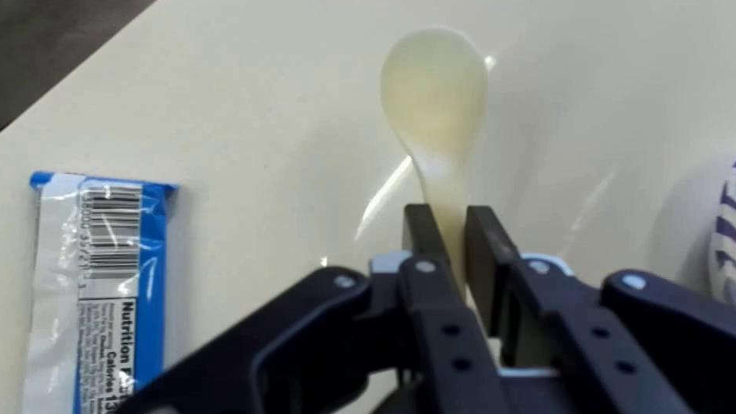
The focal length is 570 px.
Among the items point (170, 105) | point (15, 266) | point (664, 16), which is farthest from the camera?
point (664, 16)

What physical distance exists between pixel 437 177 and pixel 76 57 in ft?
3.587

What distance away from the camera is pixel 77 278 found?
185 mm

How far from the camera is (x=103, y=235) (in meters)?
0.192

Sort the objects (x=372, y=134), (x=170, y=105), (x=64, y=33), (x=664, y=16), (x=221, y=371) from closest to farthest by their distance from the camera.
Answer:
(x=221, y=371), (x=170, y=105), (x=372, y=134), (x=664, y=16), (x=64, y=33)

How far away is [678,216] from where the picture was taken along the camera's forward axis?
0.291 m

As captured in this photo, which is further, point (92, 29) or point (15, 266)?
point (92, 29)

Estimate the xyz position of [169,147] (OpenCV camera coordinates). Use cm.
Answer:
(-7.8, -2.3, 22.2)

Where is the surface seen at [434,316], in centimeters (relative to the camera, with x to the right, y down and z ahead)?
(1.2, 2.0, 10.3)

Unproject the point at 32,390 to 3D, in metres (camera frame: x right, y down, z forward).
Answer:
(-0.105, 0.057, 0.176)

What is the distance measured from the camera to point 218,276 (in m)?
0.217

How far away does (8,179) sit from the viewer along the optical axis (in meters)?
0.203

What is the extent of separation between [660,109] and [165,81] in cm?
24.7

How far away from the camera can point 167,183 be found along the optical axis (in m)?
0.207

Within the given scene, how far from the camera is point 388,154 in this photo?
0.249m

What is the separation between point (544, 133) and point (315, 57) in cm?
11.5

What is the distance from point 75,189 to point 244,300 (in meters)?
0.072

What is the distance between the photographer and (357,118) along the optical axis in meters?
0.248

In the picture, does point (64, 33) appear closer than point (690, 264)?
No

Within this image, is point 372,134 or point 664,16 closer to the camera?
point 372,134

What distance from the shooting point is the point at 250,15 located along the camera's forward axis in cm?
24.5

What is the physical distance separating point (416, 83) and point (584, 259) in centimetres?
12.8

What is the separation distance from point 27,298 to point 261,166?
9.7 centimetres
